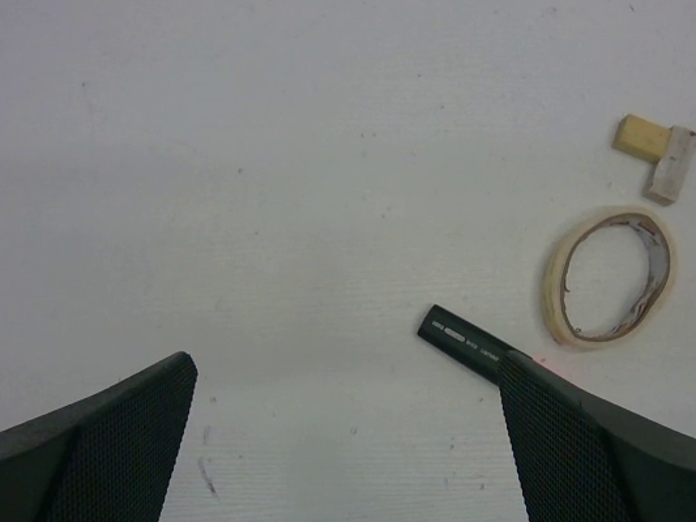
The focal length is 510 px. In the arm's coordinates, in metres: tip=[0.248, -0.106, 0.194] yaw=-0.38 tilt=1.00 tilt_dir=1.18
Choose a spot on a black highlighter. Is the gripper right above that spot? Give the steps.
Black highlighter: at (470, 346)
Spot straight below the gripper: (344, 386)
Error right in the picture ≈ 0.080 m
Error up in the picture ≈ 0.026 m
Picture right, in the arm's axes = (cos(yaw), sin(yaw)) = (cos(-0.38), sin(-0.38)) = (0.929, -0.371)
Picture up, in the arm's axes = (-sin(yaw), cos(yaw)) = (0.371, 0.929)
Move = error right · picture right + error up · picture up = 0.080 · (0.929, -0.371) + 0.026 · (0.371, 0.929) = (0.084, -0.006) m
Goal = tip + move = (0.248, -0.106) + (0.084, -0.006) = (0.332, -0.112) m
Length of the move = √(0.084² + (-0.006)²) = 0.084 m
Lined up (within 0.02 m)? 0.084 ≥ 0.02, so no
